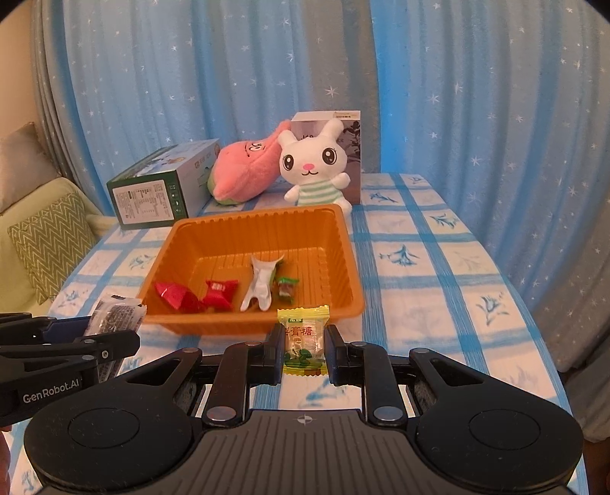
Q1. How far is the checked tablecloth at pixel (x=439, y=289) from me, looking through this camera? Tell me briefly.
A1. Roughly 14.6 in.

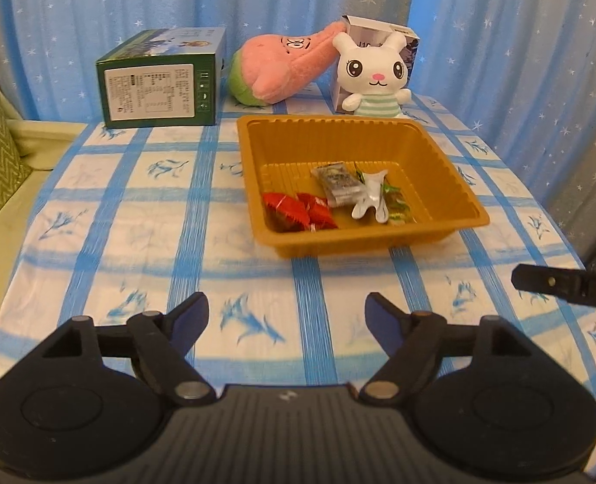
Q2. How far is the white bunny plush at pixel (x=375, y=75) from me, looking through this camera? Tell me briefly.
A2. Roughly 18.0 in.

